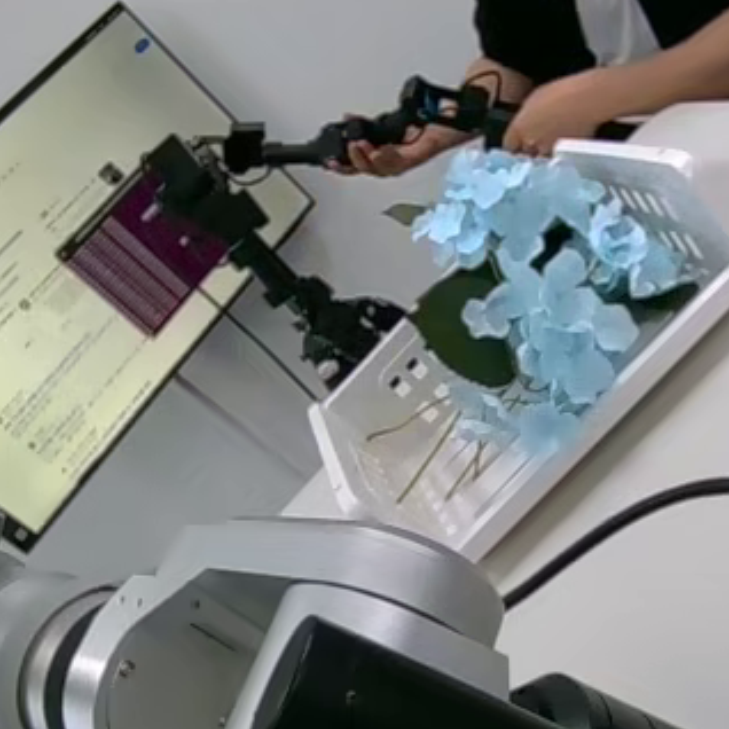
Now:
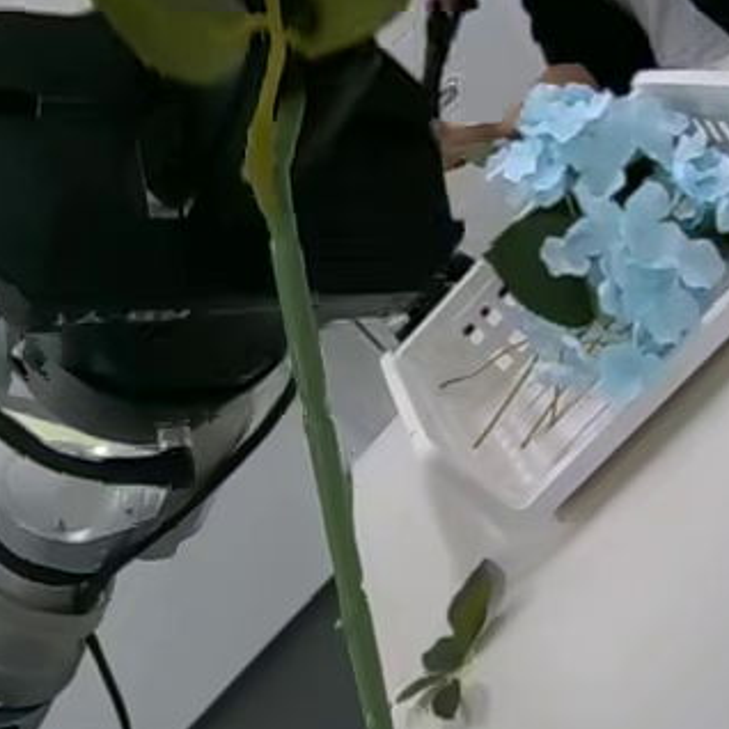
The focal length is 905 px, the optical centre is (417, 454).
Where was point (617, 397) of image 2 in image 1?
[536, 454]
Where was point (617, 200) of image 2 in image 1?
[536, 266]
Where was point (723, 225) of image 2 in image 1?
[636, 291]
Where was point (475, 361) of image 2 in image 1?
[402, 413]
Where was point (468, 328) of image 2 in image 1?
[395, 381]
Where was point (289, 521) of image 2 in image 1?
hidden
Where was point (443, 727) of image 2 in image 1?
out of view
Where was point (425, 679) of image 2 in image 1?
out of view
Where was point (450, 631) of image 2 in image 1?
hidden
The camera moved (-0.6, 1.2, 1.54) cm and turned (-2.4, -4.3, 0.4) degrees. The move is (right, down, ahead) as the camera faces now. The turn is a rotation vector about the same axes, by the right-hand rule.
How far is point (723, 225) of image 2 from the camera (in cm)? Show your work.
In image 1: (636, 291)
Lens distortion: small
Without the rotation = (636, 291) rotated by (2.4, 4.3, -0.4) degrees = (710, 246)
Parallax in y = 246 - 225 = 21 px
Pixels from centre = 246 - 454 = -208 px
Depth = (focal length * move down - pixels from centre * move ahead) / parallax = (905 * 1.2 - (-208) * 1.54) / 21 = (1086 - (-320.32)) / 21 = 1406.32 / 21 = 67.0 cm
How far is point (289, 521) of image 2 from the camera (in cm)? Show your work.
In image 1: hidden, so can't triangulate
Estimated depth ≈ 270.3 cm
